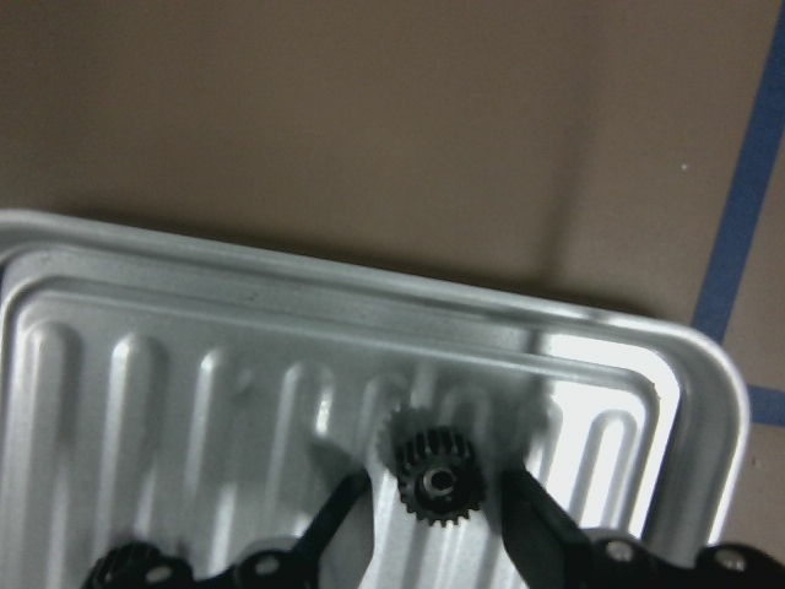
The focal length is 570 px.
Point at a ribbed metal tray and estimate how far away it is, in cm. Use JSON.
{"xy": [194, 383], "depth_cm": 13.8}
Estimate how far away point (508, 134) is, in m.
0.137
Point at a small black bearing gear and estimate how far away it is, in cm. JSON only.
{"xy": [439, 477], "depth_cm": 14.0}
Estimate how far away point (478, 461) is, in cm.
14.6
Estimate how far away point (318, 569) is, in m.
0.107
